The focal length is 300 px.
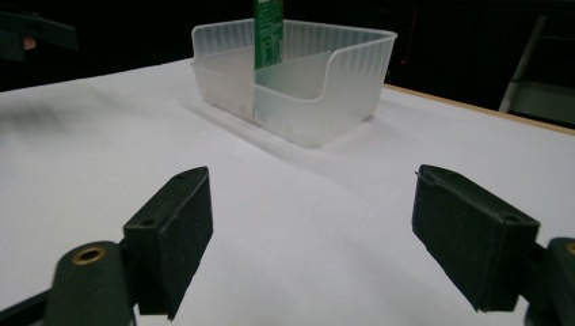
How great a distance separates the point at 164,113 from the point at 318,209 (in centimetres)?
25.6

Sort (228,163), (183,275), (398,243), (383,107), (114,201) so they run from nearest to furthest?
(183,275), (398,243), (114,201), (228,163), (383,107)

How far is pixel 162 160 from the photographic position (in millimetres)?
282

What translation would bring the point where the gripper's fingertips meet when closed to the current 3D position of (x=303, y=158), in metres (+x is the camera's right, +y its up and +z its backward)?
(0.007, 0.011, -0.172)

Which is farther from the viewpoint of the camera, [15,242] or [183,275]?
[15,242]

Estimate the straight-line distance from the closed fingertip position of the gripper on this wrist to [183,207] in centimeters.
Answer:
5.2

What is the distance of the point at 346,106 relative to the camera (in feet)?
0.98

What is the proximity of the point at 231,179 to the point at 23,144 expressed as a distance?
0.23 m

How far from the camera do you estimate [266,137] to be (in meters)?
0.32

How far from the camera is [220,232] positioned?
0.20 meters

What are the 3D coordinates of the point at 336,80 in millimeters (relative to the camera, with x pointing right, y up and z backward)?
(45, 73, -264)

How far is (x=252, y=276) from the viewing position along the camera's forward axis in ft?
0.57

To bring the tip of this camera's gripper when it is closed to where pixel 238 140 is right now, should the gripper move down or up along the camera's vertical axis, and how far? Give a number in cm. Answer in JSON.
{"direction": "up", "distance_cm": 3.0}

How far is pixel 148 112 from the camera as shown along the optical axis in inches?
15.05

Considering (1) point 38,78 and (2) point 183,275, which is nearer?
(2) point 183,275

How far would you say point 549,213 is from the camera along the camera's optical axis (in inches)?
8.53

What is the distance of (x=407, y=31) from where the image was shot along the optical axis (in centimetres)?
190.4

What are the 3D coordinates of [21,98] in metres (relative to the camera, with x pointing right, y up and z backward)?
(-0.378, 0.091, -0.416)

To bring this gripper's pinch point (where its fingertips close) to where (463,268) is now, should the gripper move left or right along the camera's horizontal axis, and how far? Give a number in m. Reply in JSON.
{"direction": "right", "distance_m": 0.038}

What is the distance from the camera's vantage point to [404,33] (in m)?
1.91

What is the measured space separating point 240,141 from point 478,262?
10.44 inches

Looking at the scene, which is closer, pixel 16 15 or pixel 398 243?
pixel 398 243

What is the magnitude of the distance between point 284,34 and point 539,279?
1.383ft

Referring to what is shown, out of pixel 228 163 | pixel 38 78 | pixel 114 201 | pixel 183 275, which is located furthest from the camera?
pixel 38 78

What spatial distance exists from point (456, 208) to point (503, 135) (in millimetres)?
309

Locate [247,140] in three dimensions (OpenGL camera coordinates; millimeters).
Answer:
(-42, 24, -316)

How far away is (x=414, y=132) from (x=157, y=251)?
0.32 metres
